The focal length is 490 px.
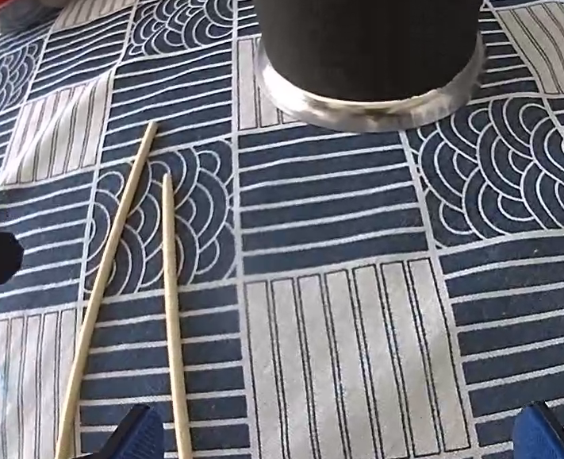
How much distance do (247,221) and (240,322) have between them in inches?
1.69

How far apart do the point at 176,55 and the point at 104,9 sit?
0.360 ft

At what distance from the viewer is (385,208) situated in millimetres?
189

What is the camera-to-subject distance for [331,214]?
0.194m

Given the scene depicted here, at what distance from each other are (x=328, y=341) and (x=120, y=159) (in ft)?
0.457

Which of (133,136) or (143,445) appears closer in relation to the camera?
(143,445)

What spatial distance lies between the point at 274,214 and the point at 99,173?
0.320 ft

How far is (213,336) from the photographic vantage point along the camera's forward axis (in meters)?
0.178

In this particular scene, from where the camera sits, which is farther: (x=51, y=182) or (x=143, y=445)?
(x=51, y=182)

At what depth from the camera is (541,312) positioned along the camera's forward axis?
0.513 feet

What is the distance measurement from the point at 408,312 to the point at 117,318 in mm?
115

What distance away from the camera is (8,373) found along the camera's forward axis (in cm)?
18.9

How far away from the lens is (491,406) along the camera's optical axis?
0.144 m

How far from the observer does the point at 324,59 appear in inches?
7.59

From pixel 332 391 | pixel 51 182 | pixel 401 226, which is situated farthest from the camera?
pixel 51 182

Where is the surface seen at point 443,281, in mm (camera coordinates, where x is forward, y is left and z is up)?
(170, -59, -18)

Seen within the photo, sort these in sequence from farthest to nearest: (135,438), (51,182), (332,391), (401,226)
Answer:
(51,182) → (401,226) → (332,391) → (135,438)

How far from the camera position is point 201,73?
25.5cm

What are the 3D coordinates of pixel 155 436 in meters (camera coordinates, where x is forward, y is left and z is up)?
(0.106, 0.031, -0.048)

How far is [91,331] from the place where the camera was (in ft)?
0.617

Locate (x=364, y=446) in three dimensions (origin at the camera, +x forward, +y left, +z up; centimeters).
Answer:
(14.7, -2.6, -7.1)

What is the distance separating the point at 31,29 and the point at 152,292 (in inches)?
11.24

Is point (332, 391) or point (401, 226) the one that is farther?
point (401, 226)
